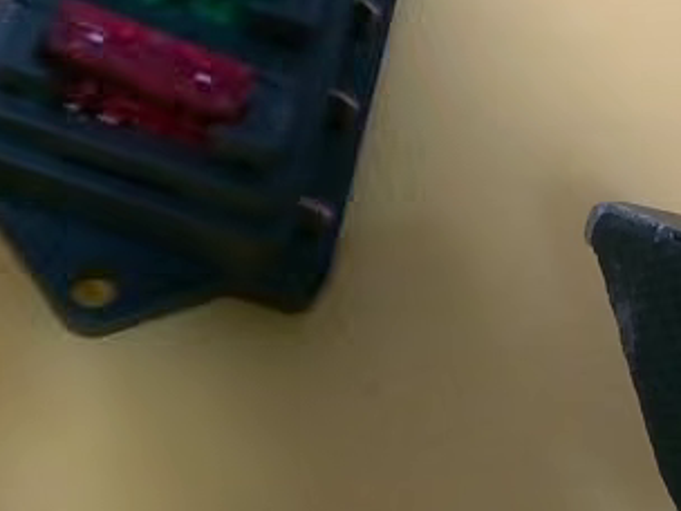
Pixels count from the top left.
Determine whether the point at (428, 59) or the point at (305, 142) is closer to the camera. point at (305, 142)
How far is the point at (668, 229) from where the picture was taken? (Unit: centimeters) 9
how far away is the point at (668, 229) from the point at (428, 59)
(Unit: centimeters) 5
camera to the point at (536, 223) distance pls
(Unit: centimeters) 12
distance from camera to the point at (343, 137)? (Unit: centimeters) 11
